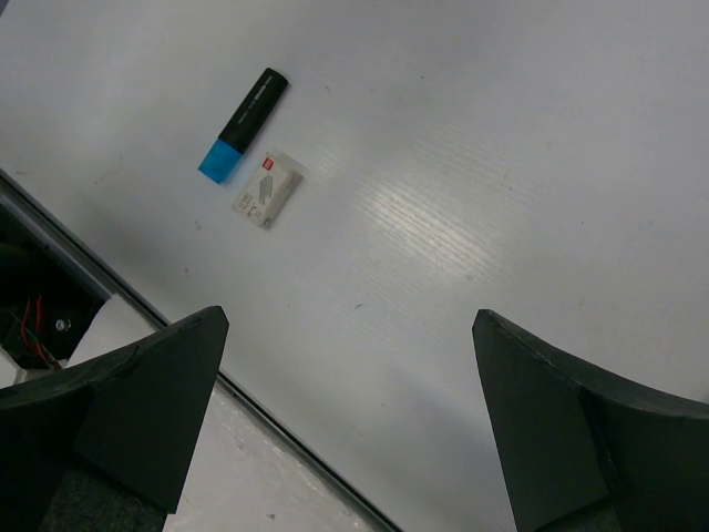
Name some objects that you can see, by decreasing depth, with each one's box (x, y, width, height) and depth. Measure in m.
black and blue highlighter: [198, 69, 90, 115]; 0.359 m
white eraser: [233, 153, 69, 75]; 0.343 m

